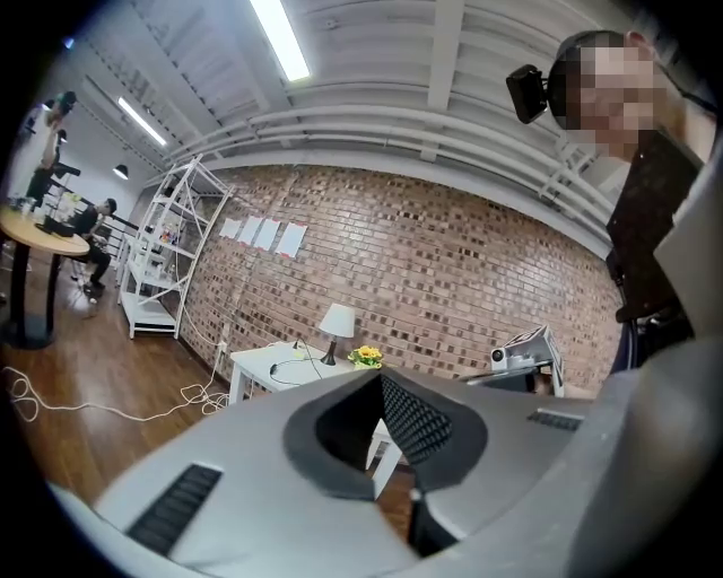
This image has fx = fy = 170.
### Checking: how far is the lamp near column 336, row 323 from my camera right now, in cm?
approx. 91.6 centimeters

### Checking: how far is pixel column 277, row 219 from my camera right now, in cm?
approx. 139.5 centimeters

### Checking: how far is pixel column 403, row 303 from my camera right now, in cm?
approx. 113.5 centimeters

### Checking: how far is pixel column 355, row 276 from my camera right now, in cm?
approx. 120.8 centimeters

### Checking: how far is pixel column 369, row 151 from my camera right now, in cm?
approx. 146.3 centimeters

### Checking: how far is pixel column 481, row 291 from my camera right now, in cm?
approx. 109.4 centimeters

